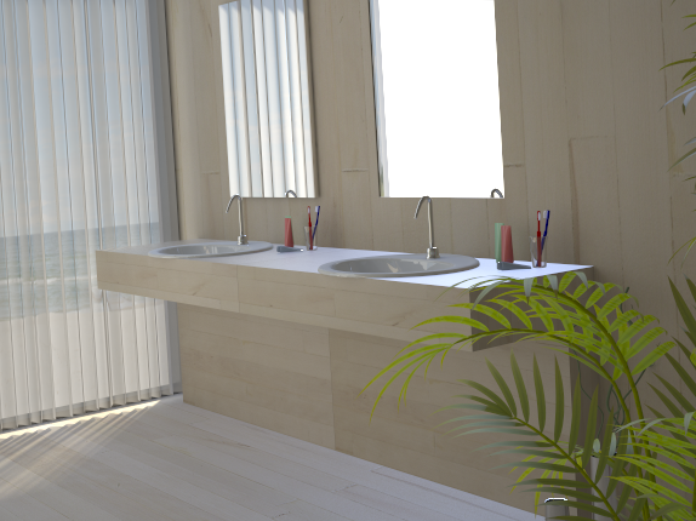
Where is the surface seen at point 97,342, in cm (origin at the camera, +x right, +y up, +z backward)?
(-116, -38, -502)

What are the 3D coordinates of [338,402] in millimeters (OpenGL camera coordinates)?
(-35, -546, -4194)

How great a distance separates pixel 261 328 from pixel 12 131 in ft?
4.64

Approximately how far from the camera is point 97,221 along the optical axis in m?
4.94

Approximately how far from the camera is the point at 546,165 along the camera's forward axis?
340cm

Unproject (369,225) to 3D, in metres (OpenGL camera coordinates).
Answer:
(0.08, 0.13, -4.14)

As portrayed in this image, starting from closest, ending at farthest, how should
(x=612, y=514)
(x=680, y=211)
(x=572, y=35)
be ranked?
(x=612, y=514) < (x=680, y=211) < (x=572, y=35)

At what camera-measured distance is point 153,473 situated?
161 inches

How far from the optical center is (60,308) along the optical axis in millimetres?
4865

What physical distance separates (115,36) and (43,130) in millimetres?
557

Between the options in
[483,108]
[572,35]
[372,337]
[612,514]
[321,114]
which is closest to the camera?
[612,514]

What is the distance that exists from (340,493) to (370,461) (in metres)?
0.36

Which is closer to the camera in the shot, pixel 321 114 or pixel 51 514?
pixel 51 514

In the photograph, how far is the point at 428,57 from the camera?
3.77 meters

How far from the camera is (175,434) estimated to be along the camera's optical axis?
4.63 metres

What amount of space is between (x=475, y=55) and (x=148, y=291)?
5.78ft

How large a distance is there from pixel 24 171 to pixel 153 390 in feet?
4.04

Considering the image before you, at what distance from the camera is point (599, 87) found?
126 inches

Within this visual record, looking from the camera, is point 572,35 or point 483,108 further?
point 483,108

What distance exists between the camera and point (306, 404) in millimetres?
4373

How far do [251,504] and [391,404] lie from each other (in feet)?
2.04

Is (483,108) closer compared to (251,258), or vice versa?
(483,108)

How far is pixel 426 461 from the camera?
3823 millimetres
